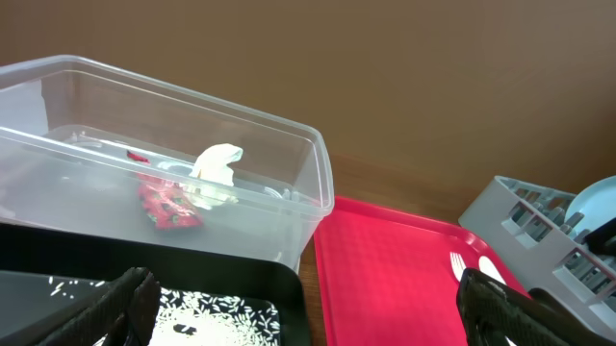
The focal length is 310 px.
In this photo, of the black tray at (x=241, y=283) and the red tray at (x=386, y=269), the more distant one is the red tray.
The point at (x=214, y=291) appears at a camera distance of 27.5 centimetres.
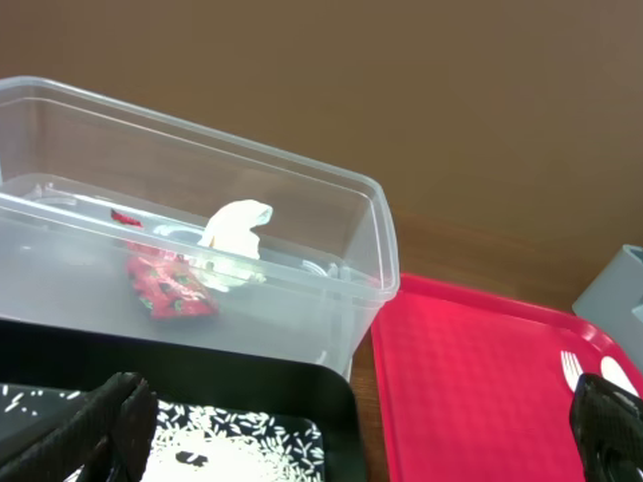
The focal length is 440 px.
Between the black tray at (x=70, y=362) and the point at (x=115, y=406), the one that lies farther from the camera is the black tray at (x=70, y=362).
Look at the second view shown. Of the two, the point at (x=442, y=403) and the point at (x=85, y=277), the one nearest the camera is the point at (x=85, y=277).
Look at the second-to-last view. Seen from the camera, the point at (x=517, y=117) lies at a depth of 65.2 centimetres.
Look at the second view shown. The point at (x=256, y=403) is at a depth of 28.2 centimetres.
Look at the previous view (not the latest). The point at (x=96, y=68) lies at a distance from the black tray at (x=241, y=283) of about 29.9 centimetres.
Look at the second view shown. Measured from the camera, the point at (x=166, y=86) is 56.0 centimetres away.
